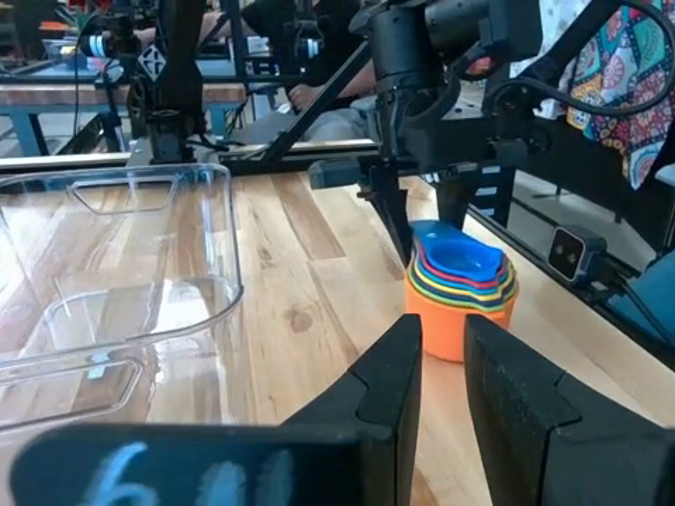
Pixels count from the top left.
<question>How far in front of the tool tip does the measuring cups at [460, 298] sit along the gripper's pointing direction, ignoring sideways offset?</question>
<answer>18.7 cm</answer>
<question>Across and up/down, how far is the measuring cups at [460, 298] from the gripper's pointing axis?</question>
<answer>2.6 cm right; 7.8 cm down</answer>
